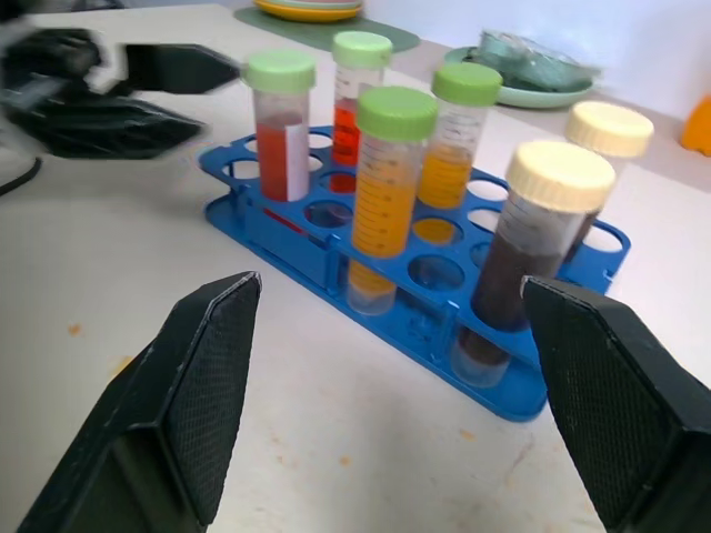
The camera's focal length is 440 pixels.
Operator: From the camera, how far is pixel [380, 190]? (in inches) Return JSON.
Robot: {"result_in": 7.9}
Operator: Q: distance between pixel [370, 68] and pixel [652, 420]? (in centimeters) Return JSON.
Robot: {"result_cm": 24.3}
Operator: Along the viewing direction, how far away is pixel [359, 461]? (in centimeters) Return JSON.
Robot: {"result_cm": 19.1}
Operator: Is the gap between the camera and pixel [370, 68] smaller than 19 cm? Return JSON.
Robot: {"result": false}
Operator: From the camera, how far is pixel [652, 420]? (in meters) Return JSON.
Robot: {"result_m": 0.060}
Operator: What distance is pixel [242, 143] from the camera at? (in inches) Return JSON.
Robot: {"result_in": 12.2}
